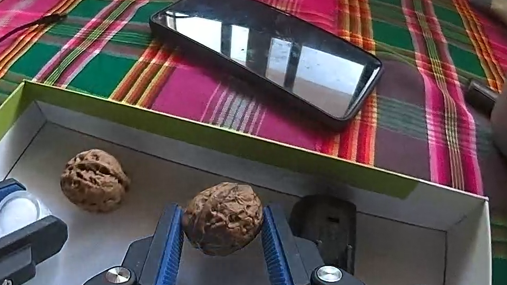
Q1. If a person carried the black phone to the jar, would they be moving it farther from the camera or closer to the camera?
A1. closer

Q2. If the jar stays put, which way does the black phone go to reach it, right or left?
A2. left

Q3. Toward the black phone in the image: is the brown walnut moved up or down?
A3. up

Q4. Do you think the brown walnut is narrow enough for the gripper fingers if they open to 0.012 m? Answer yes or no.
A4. no

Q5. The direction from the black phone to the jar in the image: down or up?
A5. down

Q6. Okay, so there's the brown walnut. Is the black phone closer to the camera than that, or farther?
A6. farther

